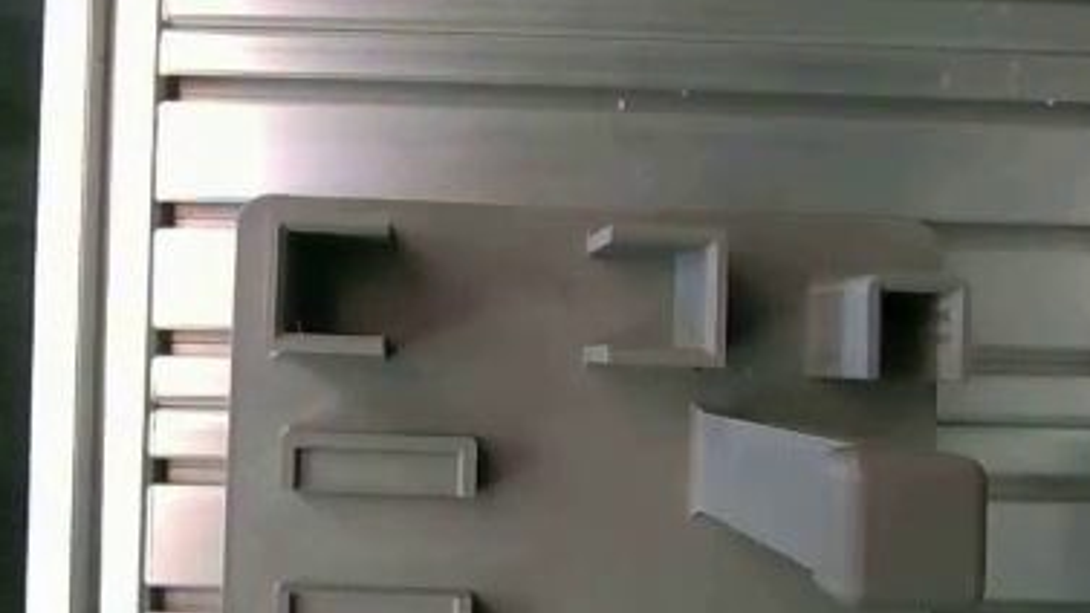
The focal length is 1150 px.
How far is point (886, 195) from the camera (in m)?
0.360
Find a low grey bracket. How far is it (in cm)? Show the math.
Pixel: (886, 521)
Opposite edges: (822, 586), (848, 444)
Span in pixels = sqrt((848 - 822)**2 + (586 - 444)**2) = 144 px
True span ~ 2.8 cm
Depth = focal length * true span / span in pixels = 1150 * 2.8 / 144 = 22.4 cm
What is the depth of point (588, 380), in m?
0.351
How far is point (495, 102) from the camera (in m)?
0.359
